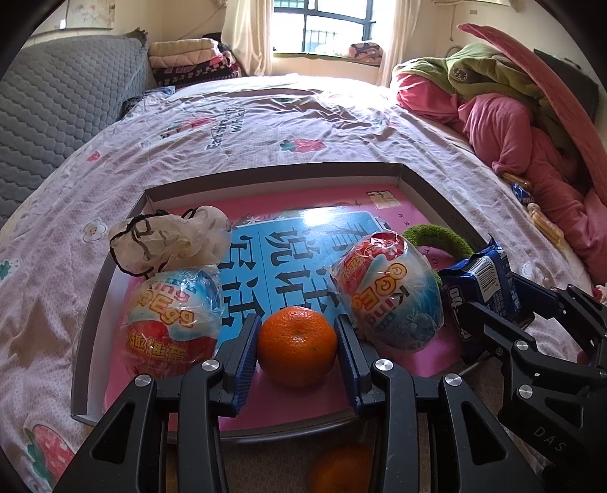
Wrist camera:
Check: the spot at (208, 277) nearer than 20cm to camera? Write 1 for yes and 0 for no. 1
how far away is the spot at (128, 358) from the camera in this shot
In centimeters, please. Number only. 8.2
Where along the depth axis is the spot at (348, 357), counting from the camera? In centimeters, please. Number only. 8.5
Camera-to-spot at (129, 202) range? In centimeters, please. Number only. 22.5
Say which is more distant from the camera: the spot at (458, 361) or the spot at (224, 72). spot at (224, 72)
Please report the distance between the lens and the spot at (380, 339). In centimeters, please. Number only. 10.9
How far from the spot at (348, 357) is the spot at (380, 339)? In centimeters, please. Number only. 3.2
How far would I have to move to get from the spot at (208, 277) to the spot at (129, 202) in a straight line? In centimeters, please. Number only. 20.4
